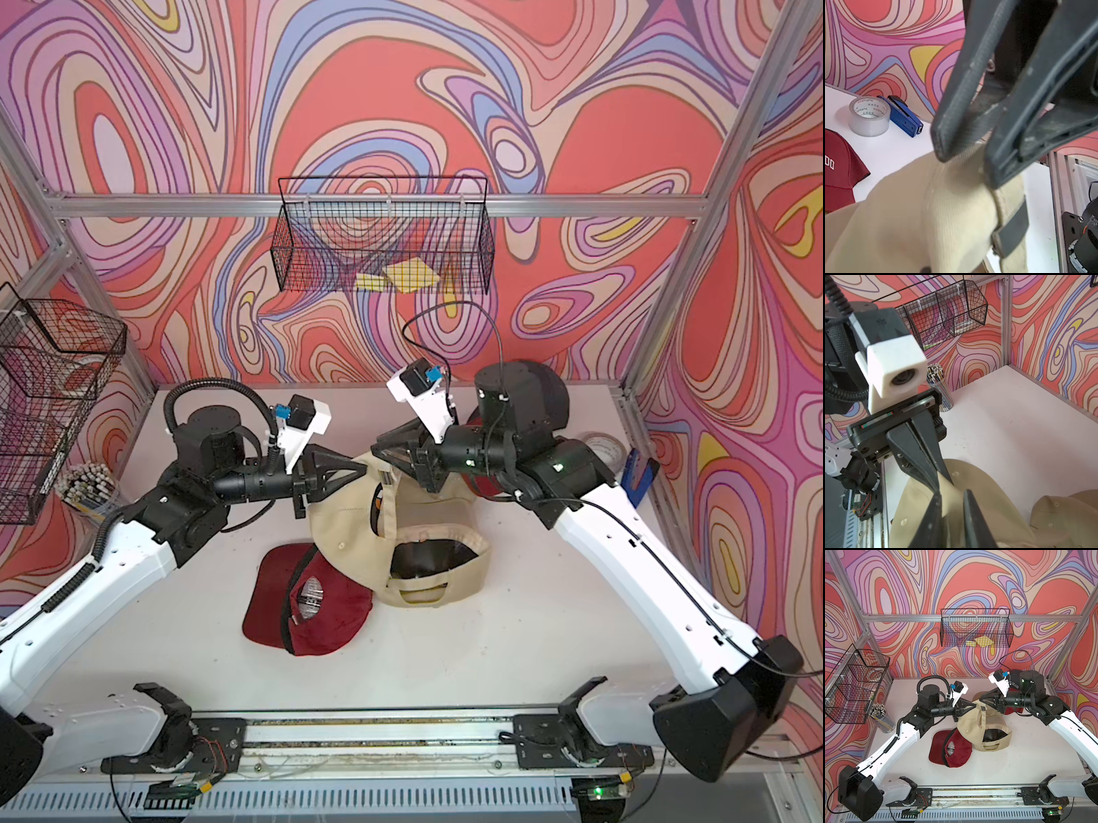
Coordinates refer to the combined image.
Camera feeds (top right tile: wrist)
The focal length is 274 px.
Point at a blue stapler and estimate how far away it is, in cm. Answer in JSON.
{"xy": [900, 114], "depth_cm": 69.3}
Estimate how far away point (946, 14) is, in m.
0.659
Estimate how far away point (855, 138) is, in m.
0.635
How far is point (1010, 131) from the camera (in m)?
0.087
